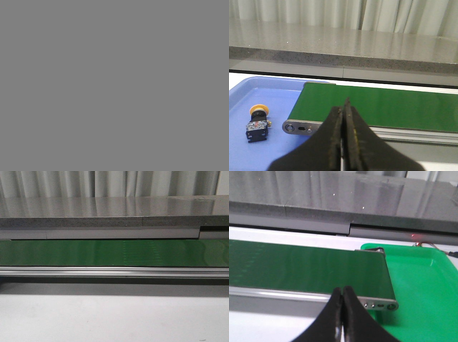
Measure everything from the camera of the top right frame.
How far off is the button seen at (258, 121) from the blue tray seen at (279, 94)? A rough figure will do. A string stretched from the blue tray seen at (279, 94) to the button seen at (258, 121) would measure 16 centimeters.
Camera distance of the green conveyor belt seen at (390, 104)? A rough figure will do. Measured from the camera, the green conveyor belt seen at (390, 104) is 38 centimeters away.
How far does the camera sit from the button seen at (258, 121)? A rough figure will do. The range from the camera to the button seen at (258, 121) is 35 centimeters.
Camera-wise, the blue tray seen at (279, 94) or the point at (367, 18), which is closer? In this photo, of the blue tray seen at (279, 94) and the point at (367, 18), the one closer to the camera is the blue tray seen at (279, 94).
